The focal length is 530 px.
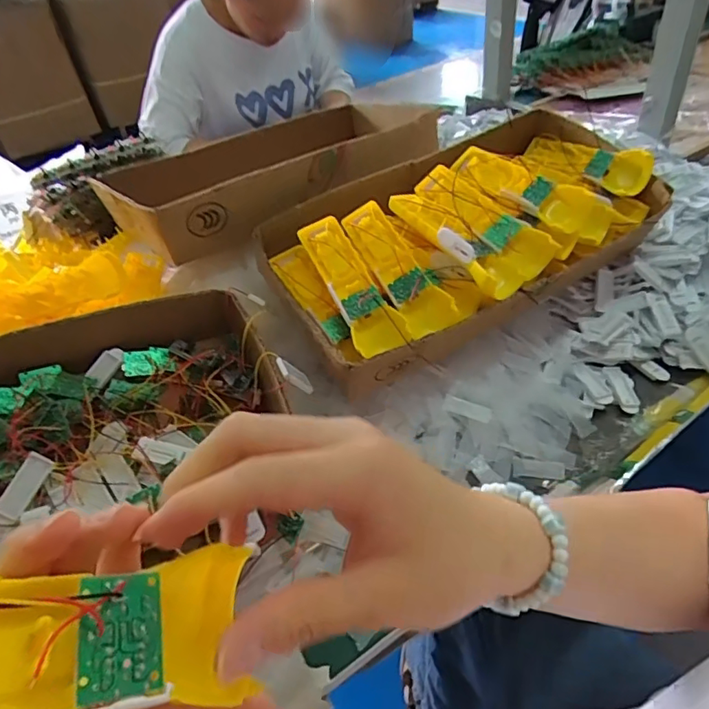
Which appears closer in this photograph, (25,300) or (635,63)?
(25,300)

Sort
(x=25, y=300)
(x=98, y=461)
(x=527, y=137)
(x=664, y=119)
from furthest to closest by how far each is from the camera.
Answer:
(x=664, y=119)
(x=527, y=137)
(x=25, y=300)
(x=98, y=461)

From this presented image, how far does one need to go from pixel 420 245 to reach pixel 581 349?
0.729ft

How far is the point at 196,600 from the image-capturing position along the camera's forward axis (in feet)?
0.669

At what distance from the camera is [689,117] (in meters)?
1.151

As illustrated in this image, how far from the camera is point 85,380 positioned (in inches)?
19.96

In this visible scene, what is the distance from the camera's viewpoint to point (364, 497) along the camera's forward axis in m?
0.182

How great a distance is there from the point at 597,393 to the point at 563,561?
15.43 inches

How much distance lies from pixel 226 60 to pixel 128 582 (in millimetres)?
1182

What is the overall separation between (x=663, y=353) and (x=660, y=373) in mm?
25

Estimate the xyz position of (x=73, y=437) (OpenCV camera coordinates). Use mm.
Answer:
(-253, 74, 482)

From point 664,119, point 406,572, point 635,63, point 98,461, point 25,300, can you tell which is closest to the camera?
point 406,572

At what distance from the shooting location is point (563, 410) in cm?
56.9

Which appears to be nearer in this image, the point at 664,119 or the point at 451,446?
the point at 451,446

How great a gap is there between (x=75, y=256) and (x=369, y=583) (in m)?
0.742

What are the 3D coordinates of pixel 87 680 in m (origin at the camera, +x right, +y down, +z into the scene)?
(-0.078, 0.095, 0.156)

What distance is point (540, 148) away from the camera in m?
0.713

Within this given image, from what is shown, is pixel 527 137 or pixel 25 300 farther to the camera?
pixel 527 137

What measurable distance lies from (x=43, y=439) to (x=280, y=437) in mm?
350

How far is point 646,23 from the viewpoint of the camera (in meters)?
1.868

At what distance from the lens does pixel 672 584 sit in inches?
12.09

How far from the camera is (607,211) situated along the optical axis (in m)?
0.608

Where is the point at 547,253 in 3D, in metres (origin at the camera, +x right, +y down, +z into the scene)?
(0.201, -0.105, 0.557)
